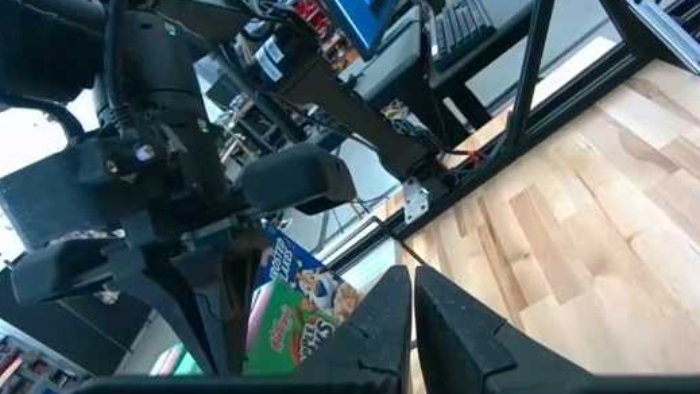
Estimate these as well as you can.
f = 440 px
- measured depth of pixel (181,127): 236 mm
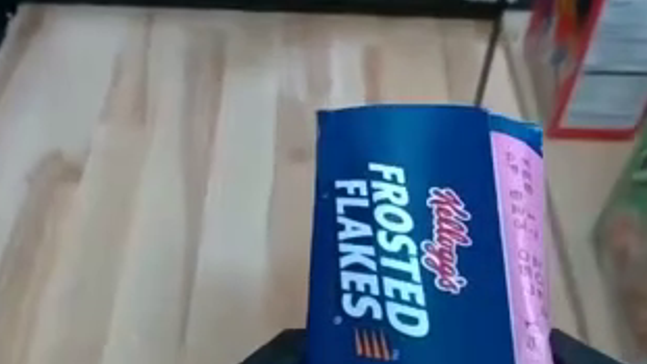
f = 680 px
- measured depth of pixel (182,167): 499 mm
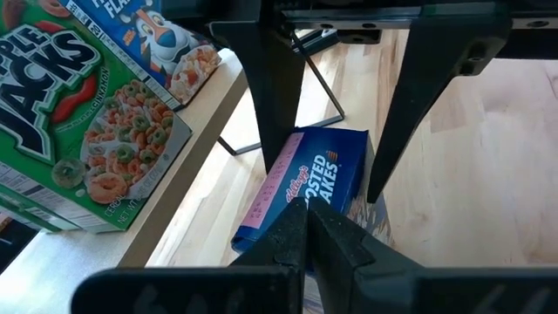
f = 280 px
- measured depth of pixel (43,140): 118 mm
